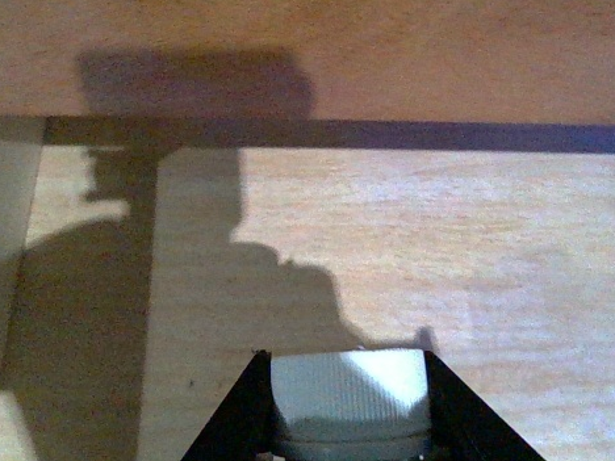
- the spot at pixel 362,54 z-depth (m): 0.104
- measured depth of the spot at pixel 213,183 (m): 0.229
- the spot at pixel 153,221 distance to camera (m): 0.221
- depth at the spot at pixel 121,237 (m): 0.217
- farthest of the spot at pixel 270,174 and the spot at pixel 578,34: spot at pixel 270,174
